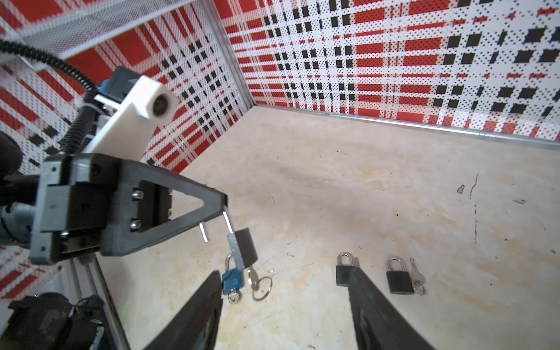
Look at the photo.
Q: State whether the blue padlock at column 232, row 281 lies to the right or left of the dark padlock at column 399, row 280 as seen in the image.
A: Left.
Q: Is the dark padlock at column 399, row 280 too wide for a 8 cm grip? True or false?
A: False.
